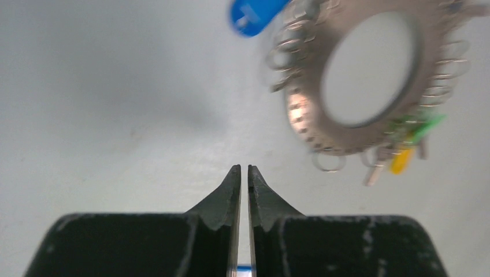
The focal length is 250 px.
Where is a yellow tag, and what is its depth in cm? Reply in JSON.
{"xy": [402, 158], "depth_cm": 24.5}
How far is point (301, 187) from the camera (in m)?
0.216
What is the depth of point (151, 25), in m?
0.125
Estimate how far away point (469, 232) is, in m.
0.404
